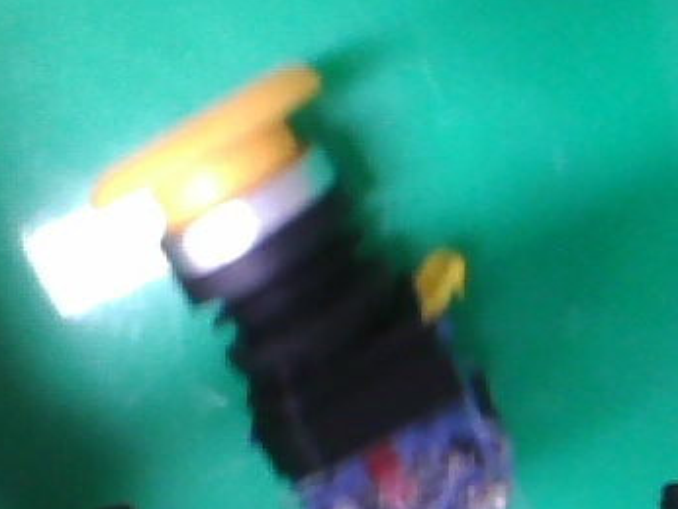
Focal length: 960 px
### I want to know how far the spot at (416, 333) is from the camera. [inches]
5.7 inches

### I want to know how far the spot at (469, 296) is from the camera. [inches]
6.7 inches

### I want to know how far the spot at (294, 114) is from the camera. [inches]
6.6 inches

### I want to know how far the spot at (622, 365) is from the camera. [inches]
6.8 inches

